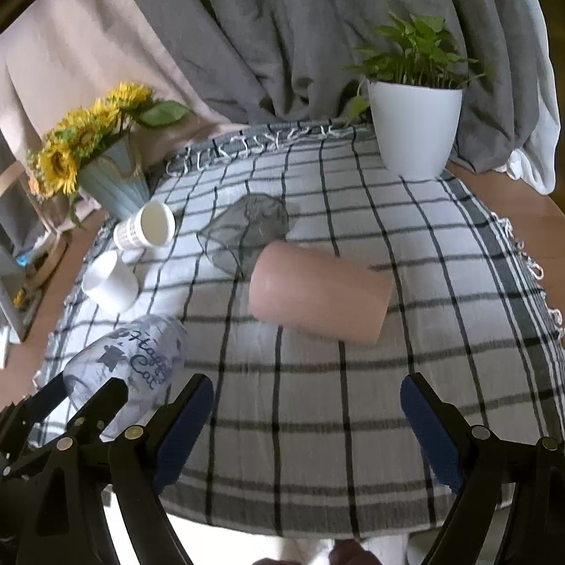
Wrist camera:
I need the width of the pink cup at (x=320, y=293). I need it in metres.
0.067 metres
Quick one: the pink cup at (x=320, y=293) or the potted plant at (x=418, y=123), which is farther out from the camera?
the potted plant
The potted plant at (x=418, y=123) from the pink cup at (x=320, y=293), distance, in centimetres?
28.1 centimetres
